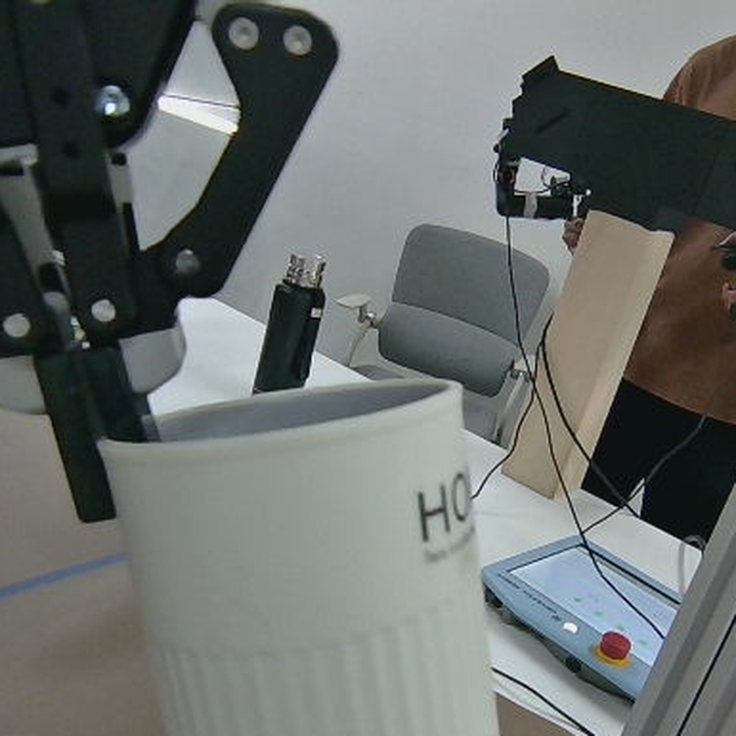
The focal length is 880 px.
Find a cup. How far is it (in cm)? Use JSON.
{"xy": [297, 524], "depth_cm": 18.0}
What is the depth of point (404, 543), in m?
0.190
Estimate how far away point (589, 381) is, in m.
1.217
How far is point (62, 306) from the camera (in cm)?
20.2
